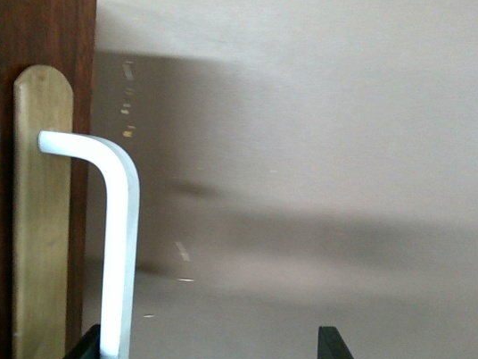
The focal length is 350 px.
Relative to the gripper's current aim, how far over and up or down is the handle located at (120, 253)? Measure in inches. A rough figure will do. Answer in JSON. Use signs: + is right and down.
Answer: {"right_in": -1, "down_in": -2}
